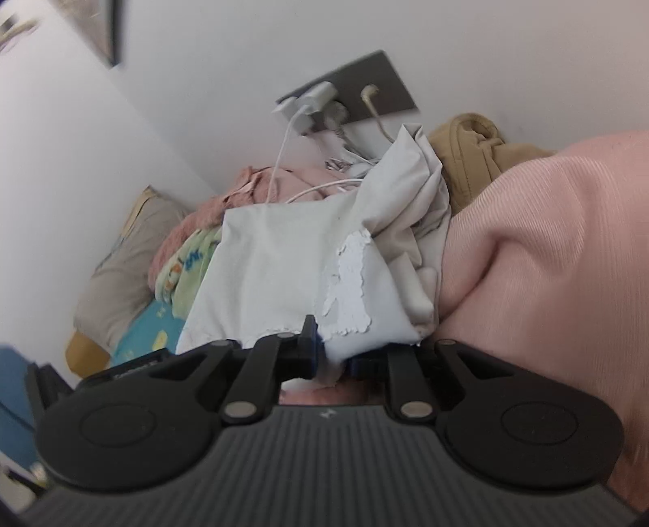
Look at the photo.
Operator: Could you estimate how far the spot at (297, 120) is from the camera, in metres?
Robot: 0.44
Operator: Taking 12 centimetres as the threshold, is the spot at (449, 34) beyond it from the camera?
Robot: Yes.
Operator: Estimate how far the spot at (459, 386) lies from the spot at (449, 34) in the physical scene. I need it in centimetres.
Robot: 31
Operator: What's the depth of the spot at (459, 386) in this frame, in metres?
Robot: 0.06
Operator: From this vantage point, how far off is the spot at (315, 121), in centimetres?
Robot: 43
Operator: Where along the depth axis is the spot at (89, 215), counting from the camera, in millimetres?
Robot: 1000
